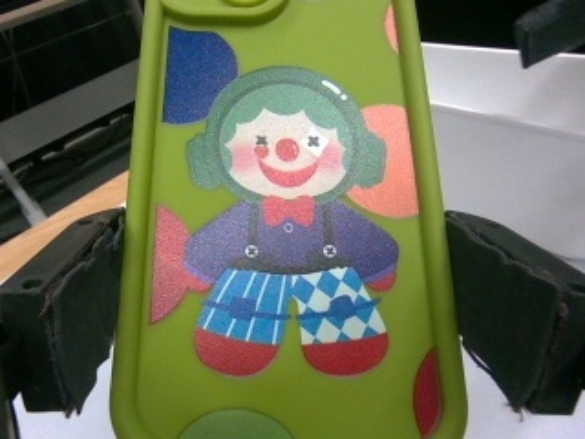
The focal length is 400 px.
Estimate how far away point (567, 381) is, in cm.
6.0
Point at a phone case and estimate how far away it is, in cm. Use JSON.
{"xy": [286, 333], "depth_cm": 8.1}
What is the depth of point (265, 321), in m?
0.081
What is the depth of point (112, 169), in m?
1.852
